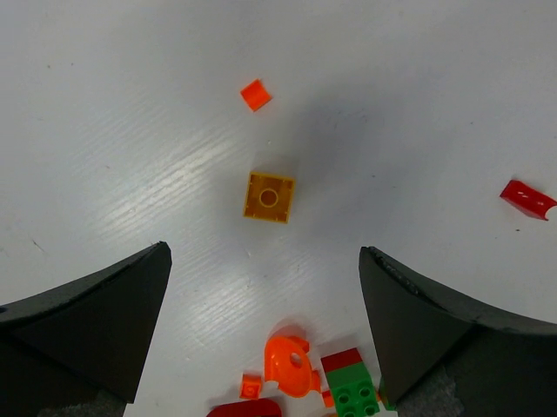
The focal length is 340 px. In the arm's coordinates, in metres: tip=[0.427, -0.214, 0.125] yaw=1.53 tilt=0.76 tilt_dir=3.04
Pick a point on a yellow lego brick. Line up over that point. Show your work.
Yellow lego brick: pixel (270, 193)
Spot straight below the gripper: (262, 220)
Error right in the picture ≈ 0.005 m
Error up in the picture ≈ 0.019 m
Picture right, in the arm's axes = (cos(yaw), sin(yaw)) = (cos(1.53), sin(1.53)) = (0.041, 0.999)
Picture up, in the arm's axes = (-sin(yaw), cos(yaw)) = (-0.999, 0.041)
Move = error right · picture right + error up · picture up = 0.005 · (0.041, 0.999) + 0.019 · (-0.999, 0.041) = (-0.019, 0.006) m
Target = tip + move = (0.427, -0.214) + (-0.019, 0.006) = (0.408, -0.208) m
Distance to move = √((-0.019)² + 0.006²) = 0.01992 m
Lined up to begin with (within 0.02 m)? 0.01992 < 0.02, so yes
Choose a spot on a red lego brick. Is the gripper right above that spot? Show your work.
Red lego brick: pixel (337, 360)
Spot straight below the gripper: (262, 220)
Error right in the picture ≈ 0.062 m
Error up in the picture ≈ -0.118 m
Picture right, in the arm's axes = (cos(yaw), sin(yaw)) = (cos(1.53), sin(1.53)) = (0.041, 0.999)
Picture up, in the arm's axes = (-sin(yaw), cos(yaw)) = (-0.999, 0.041)
Move = error right · picture right + error up · picture up = 0.062 · (0.041, 0.999) + (-0.118) · (-0.999, 0.041) = (0.120, 0.057) m
Target = tip + move = (0.427, -0.214) + (0.120, 0.057) = (0.547, -0.157) m
Distance to move = √(0.120² + 0.057²) = 0.133 m
Lined up (within 0.02 m)? 0.133 ≥ 0.02, so no
